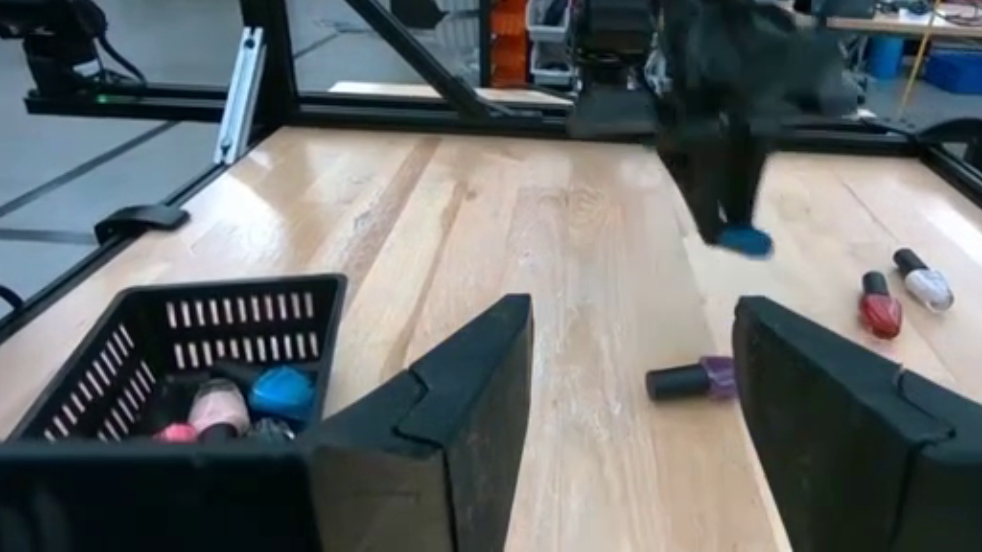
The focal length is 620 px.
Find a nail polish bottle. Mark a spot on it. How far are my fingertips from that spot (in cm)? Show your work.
Where the fingertips would meet: pixel (630, 316), depth ≈ 10.9 cm
Nail polish bottle: pixel (217, 409), depth ≈ 29.6 cm
Forward = object depth − fingertip depth = 29.6 − 10.9 = 18.7 cm
Right of the fingertips ≈ -18.0 cm
Down from the fingertips ≈ 7.7 cm
Total distance = √(forward² + right² + down²) = √(18.7² + (-18.0)² + 7.7²) = 27.1 cm
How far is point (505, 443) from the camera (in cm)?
8.3
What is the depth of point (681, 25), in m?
0.373
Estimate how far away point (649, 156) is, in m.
0.667
